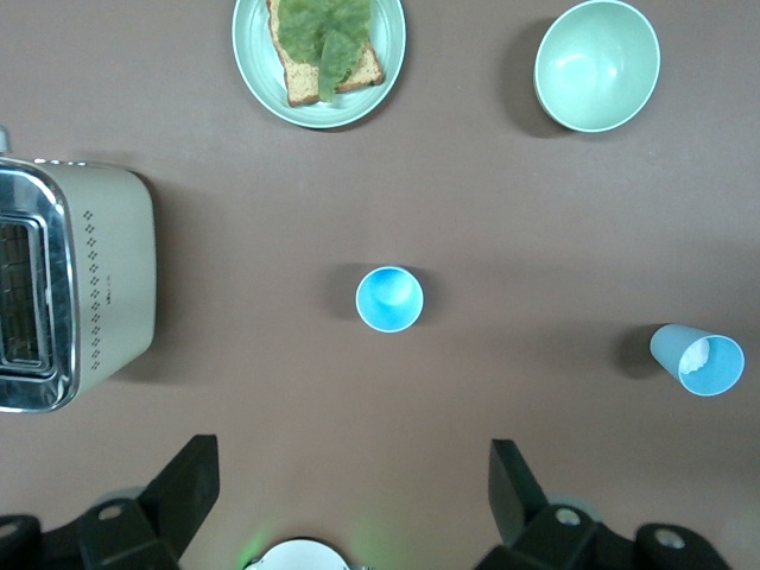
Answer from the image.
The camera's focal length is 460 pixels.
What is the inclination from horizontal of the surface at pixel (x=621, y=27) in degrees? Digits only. 44
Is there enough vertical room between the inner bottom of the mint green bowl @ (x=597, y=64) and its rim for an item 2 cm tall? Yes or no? Yes.
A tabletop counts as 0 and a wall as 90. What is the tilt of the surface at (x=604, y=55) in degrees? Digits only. 17
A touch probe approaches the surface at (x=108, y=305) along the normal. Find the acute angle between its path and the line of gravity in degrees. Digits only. 90
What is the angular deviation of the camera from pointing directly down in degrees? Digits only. 12
